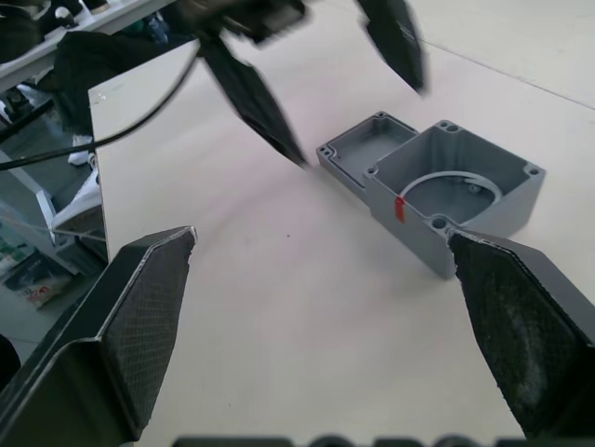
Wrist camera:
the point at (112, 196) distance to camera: 39.8 cm.
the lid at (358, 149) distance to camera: 30.6 cm.
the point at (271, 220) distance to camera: 29.7 cm.
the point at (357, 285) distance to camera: 23.4 cm.
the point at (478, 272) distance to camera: 8.7 cm.
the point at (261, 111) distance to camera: 19.0 cm.
